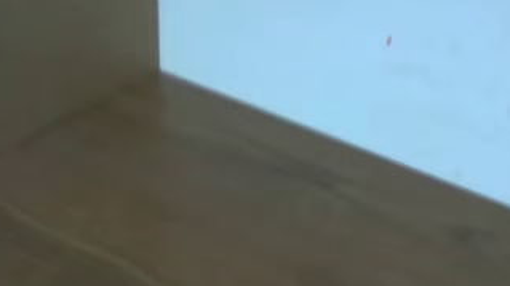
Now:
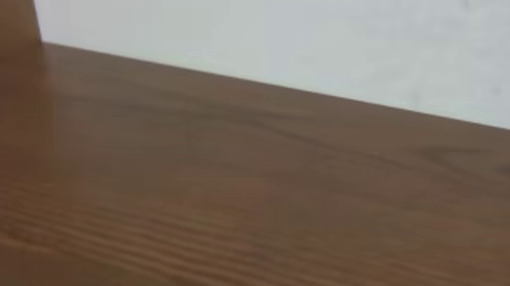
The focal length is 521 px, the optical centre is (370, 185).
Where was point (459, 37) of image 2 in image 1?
[501, 137]
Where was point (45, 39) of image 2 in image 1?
[162, 67]
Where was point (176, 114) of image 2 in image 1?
[262, 165]
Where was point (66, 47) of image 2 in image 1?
[179, 77]
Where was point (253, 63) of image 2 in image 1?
[328, 120]
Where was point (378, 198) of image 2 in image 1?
[408, 275]
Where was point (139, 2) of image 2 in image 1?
[243, 56]
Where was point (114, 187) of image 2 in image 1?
[214, 237]
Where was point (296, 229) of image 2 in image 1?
out of view
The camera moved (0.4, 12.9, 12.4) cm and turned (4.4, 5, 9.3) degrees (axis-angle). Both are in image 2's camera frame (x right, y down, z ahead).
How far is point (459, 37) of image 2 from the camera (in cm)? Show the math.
In image 1: (501, 137)
Lens distortion: small
Without the rotation = (501, 137) rotated by (-4.4, -5, -9.3) degrees = (447, 161)
Disparity in y = 161 - 37 = 124 px
Pixels from centre = 161 - 185 = -24 px
Depth = (focal length × move down - pixels from centre × move ahead) / disparity = (521 × 12.9 - (-24) × 12.4) / 124 = (6720.9 - (-297.6)) / 124 = 7018.5 / 124 = 56.6 cm
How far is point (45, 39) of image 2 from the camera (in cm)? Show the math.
In image 1: (162, 67)
Lens distortion: small
Without the rotation = (162, 67) rotated by (-4.4, -5, -9.3) degrees = (96, 144)
Disparity in y = 144 - 39 = 105 px
Pixels from centre = 144 - 185 = -41 px
Depth = (focal length × move down - pixels from centre × move ahead) / disparity = (521 × 12.9 - (-41) × 12.4) / 105 = (6720.9 - (-508.4)) / 105 = 7229.3 / 105 = 68.9 cm
